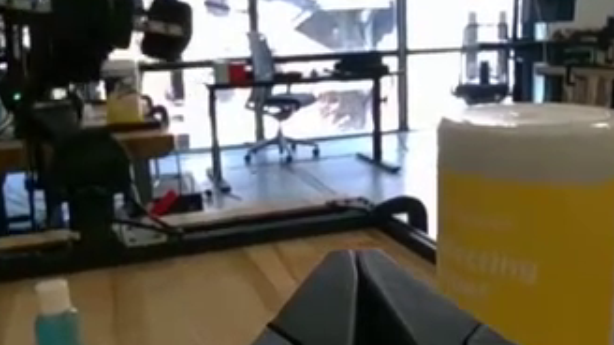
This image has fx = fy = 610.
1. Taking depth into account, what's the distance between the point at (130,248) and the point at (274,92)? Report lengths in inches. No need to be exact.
157
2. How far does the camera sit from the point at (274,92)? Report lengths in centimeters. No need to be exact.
467
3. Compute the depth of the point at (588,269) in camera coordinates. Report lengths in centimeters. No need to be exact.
32
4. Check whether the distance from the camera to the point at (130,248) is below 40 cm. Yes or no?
no
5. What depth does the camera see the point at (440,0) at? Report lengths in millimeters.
5177
